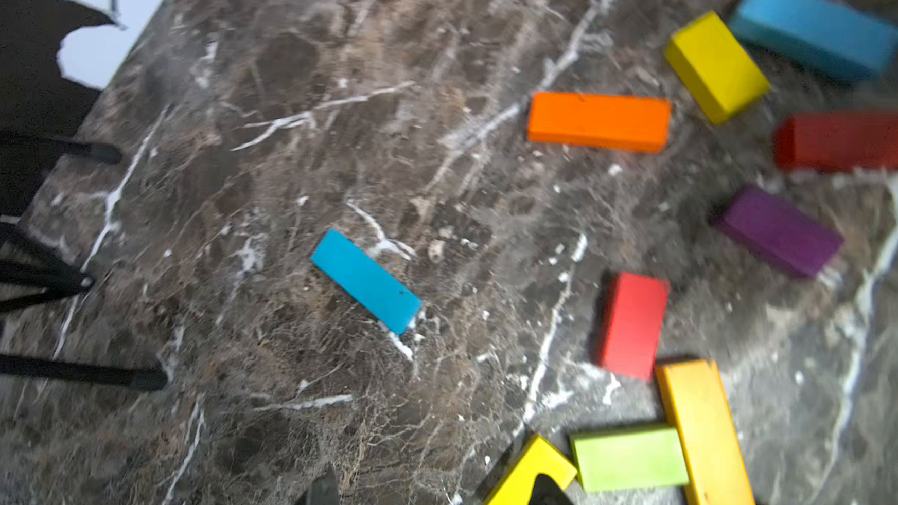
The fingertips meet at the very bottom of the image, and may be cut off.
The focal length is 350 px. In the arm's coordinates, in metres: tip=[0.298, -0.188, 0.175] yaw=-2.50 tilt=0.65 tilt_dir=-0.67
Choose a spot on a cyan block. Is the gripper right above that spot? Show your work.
Cyan block: pixel (816, 31)
Going straight down, the gripper lands at: (467, 406)
Offset right in the image ≈ 0.225 m
Offset up in the image ≈ 0.223 m
Image right, in the arm's axes = (cos(yaw), sin(yaw)) = (cos(-2.50), sin(-2.50)) = (-0.801, -0.598)
Image up, in the arm's axes = (-sin(yaw), cos(yaw)) = (0.598, -0.801)
Move = offset right × image right + offset up × image up = 0.225 × (-0.801, -0.598) + 0.223 × (0.598, -0.801) = (-0.047, -0.313) m
Goal = tip + move = (0.298, -0.188) + (-0.047, -0.313) = (0.251, -0.501) m
Distance to move = √((-0.047)² + (-0.313)²) = 0.317 m
Lined up (within 0.02 m)? 0.317 ≥ 0.02, so no
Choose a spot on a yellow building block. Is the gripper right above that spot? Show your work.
Yellow building block: pixel (542, 460)
Going straight down, the gripper lands at: (467, 406)
Offset right in the image ≈ 0.048 m
Offset up in the image ≈ -0.028 m
Image right, in the arm's axes = (cos(yaw), sin(yaw)) = (cos(-2.50), sin(-2.50)) = (-0.801, -0.598)
Image up, in the arm's axes = (-sin(yaw), cos(yaw)) = (0.598, -0.801)
Move = offset right × image right + offset up × image up = 0.048 × (-0.801, -0.598) + (-0.028) × (0.598, -0.801) = (-0.055, -0.006) m
Goal = tip + move = (0.298, -0.188) + (-0.055, -0.006) = (0.243, -0.194) m
Distance to move = √((-0.055)² + (-0.006)²) = 0.055 m
Lined up (within 0.02 m)? 0.055 ≥ 0.02, so no
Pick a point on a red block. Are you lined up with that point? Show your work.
Red block: pixel (638, 301)
Going straight down, the gripper lands at: (467, 406)
Offset right in the image ≈ 0.110 m
Offset up in the image ≈ 0.066 m
Image right, in the arm's axes = (cos(yaw), sin(yaw)) = (cos(-2.50), sin(-2.50)) = (-0.801, -0.598)
Image up, in the arm's axes = (-sin(yaw), cos(yaw)) = (0.598, -0.801)
Move = offset right × image right + offset up × image up = 0.110 × (-0.801, -0.598) + 0.066 × (0.598, -0.801) = (-0.049, -0.119) m
Goal = tip + move = (0.298, -0.188) + (-0.049, -0.119) = (0.249, -0.307) m
Distance to move = √((-0.049)² + (-0.119)²) = 0.129 m
Lined up (within 0.02 m)? 0.129 ≥ 0.02, so no
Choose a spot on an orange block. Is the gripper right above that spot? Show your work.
Orange block: pixel (614, 121)
Going straight down, the gripper lands at: (467, 406)
Offset right in the image ≈ 0.104 m
Offset up in the image ≈ 0.182 m
Image right, in the arm's axes = (cos(yaw), sin(yaw)) = (cos(-2.50), sin(-2.50)) = (-0.801, -0.598)
Image up, in the arm's axes = (-sin(yaw), cos(yaw)) = (0.598, -0.801)
Move = offset right × image right + offset up × image up = 0.104 × (-0.801, -0.598) + 0.182 × (0.598, -0.801) = (0.026, -0.208) m
Goal = tip + move = (0.298, -0.188) + (0.026, -0.208) = (0.324, -0.396) m
Distance to move = √(0.026² + (-0.208)²) = 0.210 m
Lined up (within 0.02 m)? 0.210 ≥ 0.02, so no
